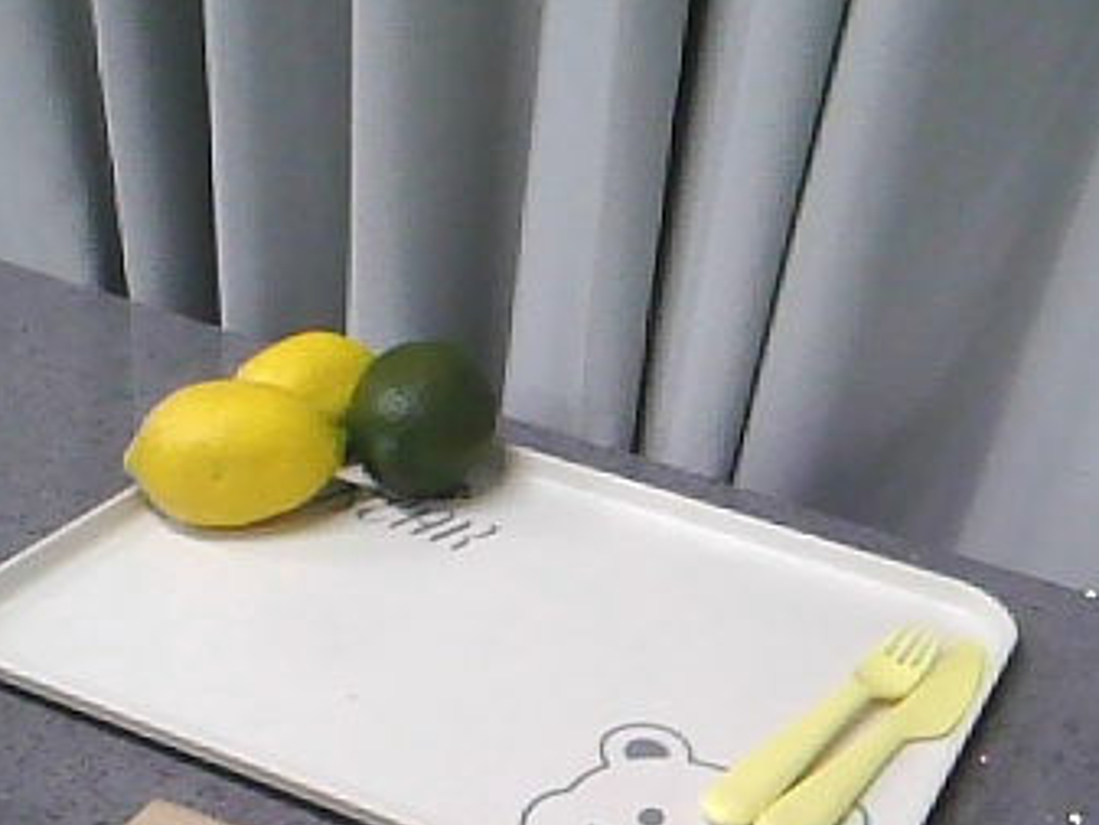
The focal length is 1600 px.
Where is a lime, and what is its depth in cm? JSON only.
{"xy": [422, 415], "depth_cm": 70.5}
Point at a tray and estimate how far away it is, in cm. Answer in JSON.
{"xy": [510, 676], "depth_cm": 62.9}
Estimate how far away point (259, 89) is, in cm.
84.0
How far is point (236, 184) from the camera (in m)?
0.871
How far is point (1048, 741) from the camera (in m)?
0.629
